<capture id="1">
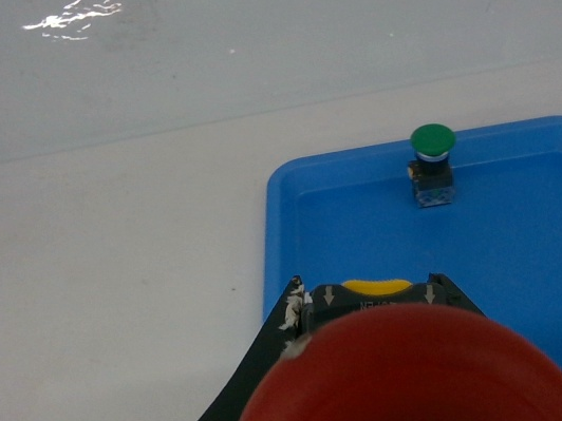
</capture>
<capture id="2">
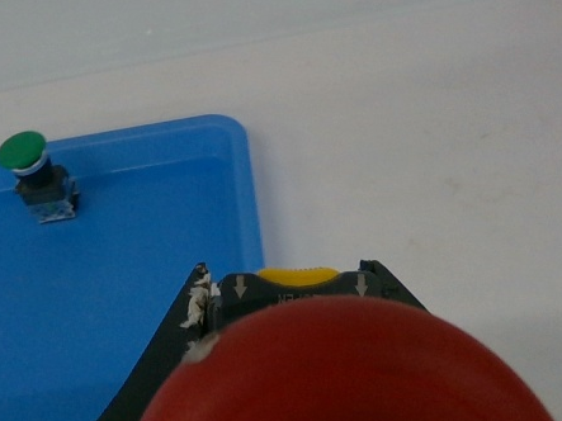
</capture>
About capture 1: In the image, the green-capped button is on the right.
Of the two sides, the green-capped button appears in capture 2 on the left.
